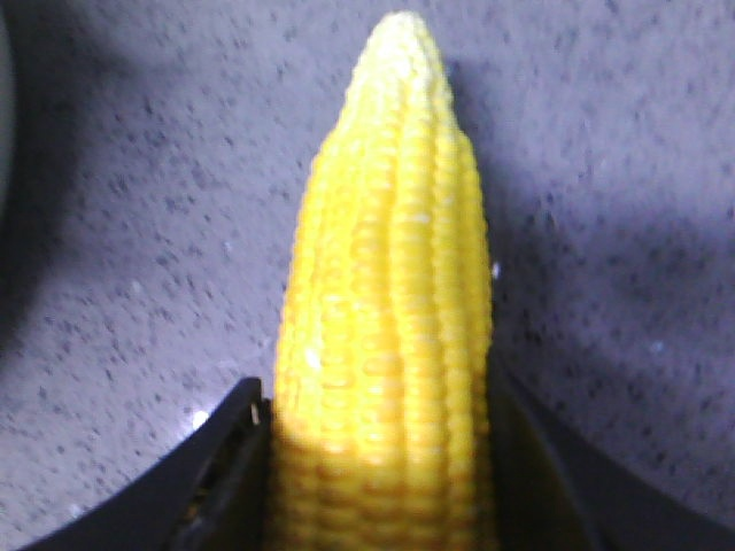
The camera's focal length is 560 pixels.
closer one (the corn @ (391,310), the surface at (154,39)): the corn @ (391,310)
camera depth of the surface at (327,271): 4.1 inches
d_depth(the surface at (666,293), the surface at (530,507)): 2.3 inches
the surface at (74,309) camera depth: 7.1 inches
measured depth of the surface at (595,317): 5.8 inches
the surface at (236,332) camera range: 6.6 inches
